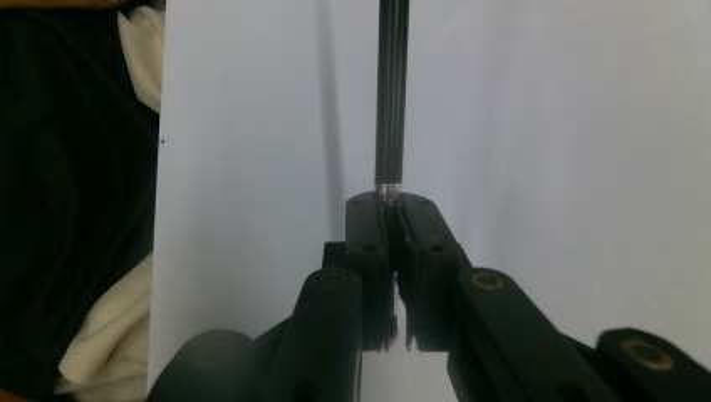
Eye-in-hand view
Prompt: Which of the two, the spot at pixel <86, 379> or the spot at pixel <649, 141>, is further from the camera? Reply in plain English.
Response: Of the spot at pixel <86, 379> and the spot at pixel <649, 141>, the one with the larger depth is the spot at pixel <86, 379>.

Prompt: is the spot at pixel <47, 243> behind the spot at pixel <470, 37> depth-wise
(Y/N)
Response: Y.

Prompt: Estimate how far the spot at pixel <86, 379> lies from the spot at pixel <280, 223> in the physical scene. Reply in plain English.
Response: From the spot at pixel <280, 223> to the spot at pixel <86, 379> it is 165 millimetres.

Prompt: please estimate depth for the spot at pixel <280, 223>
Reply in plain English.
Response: The distance from the camera to the spot at pixel <280, 223> is 179 millimetres.

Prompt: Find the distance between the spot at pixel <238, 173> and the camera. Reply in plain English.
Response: The range from the camera to the spot at pixel <238, 173> is 182 millimetres.

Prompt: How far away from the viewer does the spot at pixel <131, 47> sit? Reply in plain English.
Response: The photo places the spot at pixel <131, 47> at a depth of 286 millimetres.

